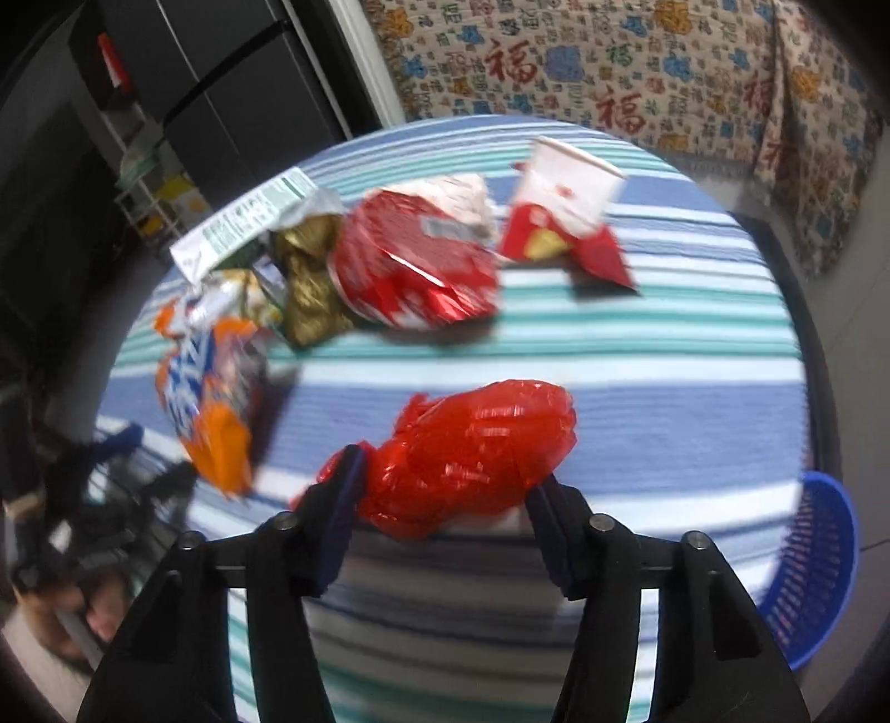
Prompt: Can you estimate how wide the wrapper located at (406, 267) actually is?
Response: 8.7 cm

